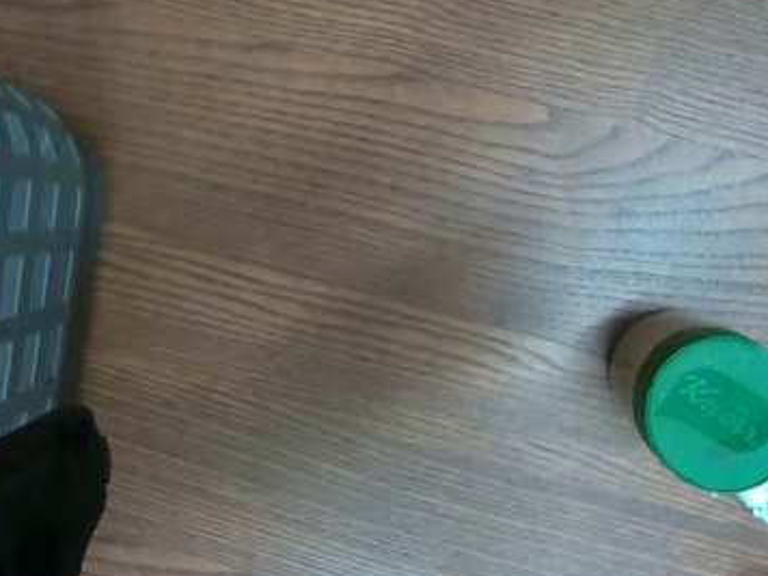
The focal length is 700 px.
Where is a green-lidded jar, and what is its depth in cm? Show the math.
Location: (702, 382)
Edge pixels: (670, 467), (737, 332)
Apparent size = sqrt((737 - 670)^2 + (467 - 332)^2) = 151 px
True size: about 6.3 cm
Depth = focal length * true size / apparent size = 700 * 6.3 / 151 = 29.2 cm
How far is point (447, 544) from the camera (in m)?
0.376
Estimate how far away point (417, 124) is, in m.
0.385
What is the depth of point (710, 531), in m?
0.371
